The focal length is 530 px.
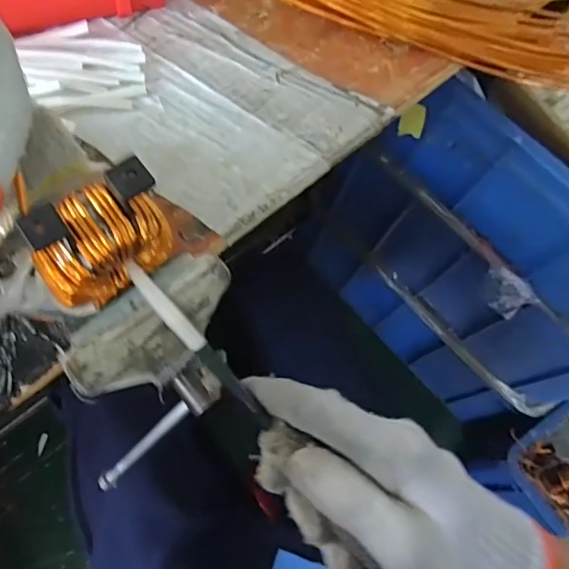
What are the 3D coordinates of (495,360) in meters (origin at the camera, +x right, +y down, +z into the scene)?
(0.380, 0.140, 1.045)

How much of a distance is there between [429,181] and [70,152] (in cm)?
63.4

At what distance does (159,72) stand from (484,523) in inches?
17.73

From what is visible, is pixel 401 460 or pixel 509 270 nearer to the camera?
pixel 401 460

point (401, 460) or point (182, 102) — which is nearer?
point (401, 460)

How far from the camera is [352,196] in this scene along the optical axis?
3.371 feet

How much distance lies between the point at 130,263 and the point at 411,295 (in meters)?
0.89

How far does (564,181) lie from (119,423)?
56.9 cm

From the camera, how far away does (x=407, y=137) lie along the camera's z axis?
81.7cm

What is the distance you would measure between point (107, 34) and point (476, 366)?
895 millimetres

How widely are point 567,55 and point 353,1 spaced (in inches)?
9.38

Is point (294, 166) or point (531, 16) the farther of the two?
point (531, 16)

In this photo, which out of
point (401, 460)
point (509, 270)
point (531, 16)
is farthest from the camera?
point (509, 270)

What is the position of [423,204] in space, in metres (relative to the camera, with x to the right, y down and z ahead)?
(0.216, -0.130, 0.891)

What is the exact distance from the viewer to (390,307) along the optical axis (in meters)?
1.19

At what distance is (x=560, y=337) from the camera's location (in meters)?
0.88

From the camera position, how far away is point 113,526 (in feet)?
1.45

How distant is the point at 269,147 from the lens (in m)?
0.50

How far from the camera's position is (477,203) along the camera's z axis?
81.7 cm

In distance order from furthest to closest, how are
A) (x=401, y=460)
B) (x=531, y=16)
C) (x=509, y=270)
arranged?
1. (x=509, y=270)
2. (x=531, y=16)
3. (x=401, y=460)

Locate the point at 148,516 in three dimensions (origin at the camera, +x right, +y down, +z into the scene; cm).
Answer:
(-11.6, 19.5, 43.1)

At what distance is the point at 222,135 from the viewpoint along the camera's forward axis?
0.49 metres

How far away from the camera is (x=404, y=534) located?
0.27m
